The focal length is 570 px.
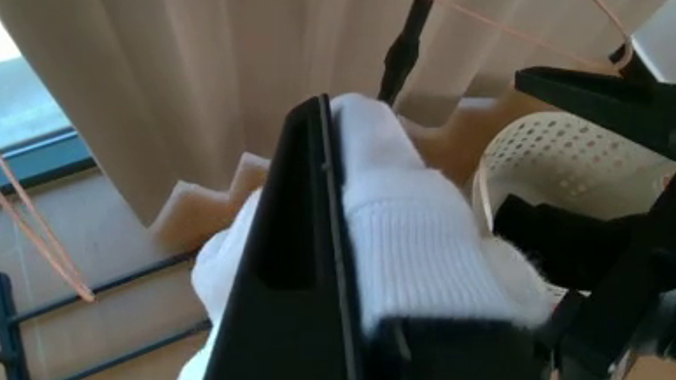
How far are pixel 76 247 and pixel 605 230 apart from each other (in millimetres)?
1188

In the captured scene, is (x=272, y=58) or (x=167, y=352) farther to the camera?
(x=167, y=352)

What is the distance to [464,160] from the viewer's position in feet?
5.120

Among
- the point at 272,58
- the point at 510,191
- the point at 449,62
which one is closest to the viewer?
the point at 272,58

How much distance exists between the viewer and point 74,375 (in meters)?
1.259

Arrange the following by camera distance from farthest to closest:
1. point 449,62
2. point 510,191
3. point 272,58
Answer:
point 510,191
point 449,62
point 272,58

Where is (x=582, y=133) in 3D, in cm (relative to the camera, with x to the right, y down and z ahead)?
(53.9, -12.7, 131.3)

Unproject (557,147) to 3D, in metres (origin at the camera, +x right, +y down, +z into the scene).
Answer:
(0.511, -0.101, 1.384)

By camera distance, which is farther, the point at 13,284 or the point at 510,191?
the point at 510,191

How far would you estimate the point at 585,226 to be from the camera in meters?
1.316

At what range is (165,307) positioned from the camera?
133.8cm

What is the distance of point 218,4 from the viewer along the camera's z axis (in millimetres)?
838

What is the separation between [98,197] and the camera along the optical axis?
140.5cm

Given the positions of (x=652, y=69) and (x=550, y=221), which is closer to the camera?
(x=550, y=221)

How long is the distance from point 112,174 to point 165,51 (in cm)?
34.9

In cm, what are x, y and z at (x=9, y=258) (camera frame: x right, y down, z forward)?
(-78.2, 16.4, 132.4)

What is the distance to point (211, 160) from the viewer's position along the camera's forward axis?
4.042ft

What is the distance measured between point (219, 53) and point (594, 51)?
1110mm

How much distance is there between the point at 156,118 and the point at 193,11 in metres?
0.340

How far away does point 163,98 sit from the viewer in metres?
0.995

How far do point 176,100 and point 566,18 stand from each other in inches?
34.84

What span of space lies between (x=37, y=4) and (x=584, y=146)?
1.158 m

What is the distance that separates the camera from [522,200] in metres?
1.410
